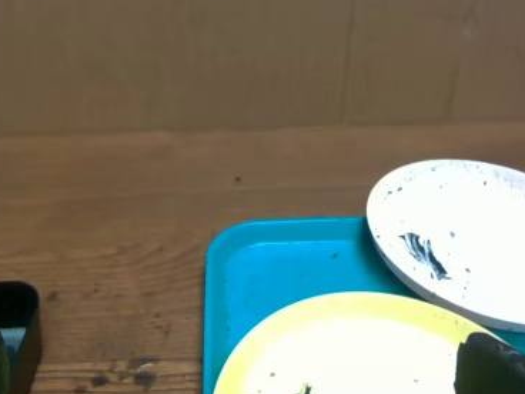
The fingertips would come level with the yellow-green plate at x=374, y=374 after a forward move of 12.9 cm.
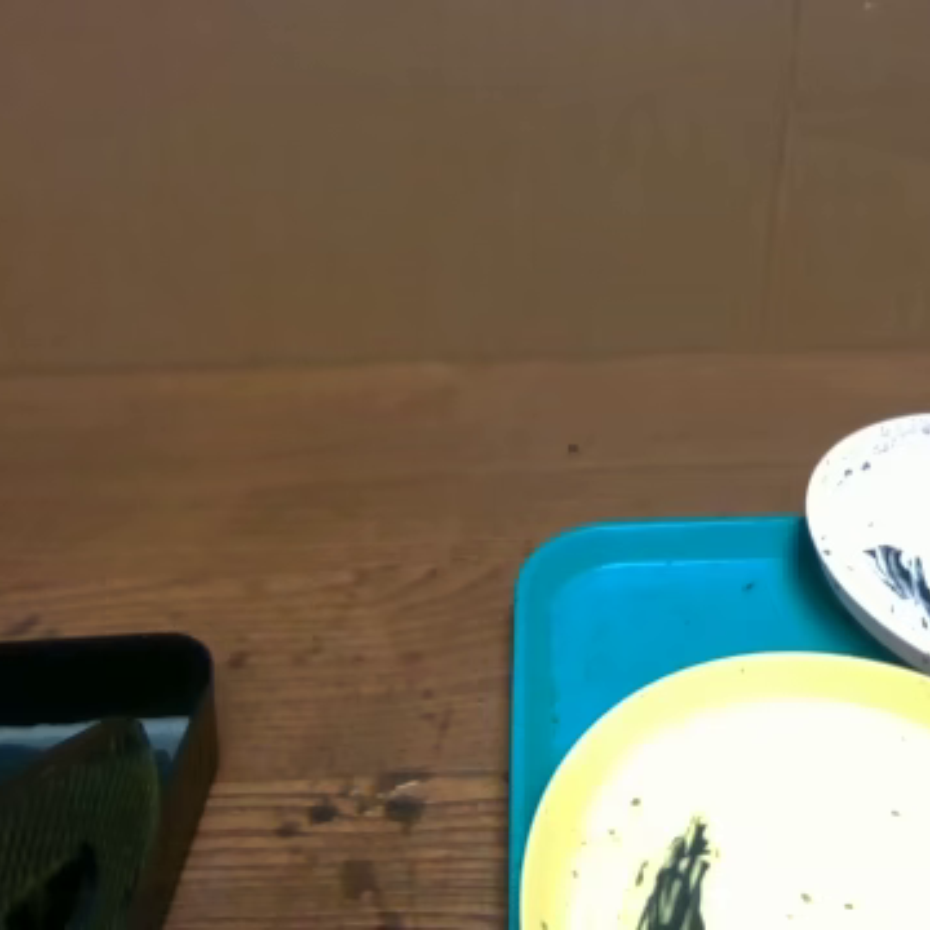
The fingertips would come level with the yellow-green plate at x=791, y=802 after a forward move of 12.9 cm.
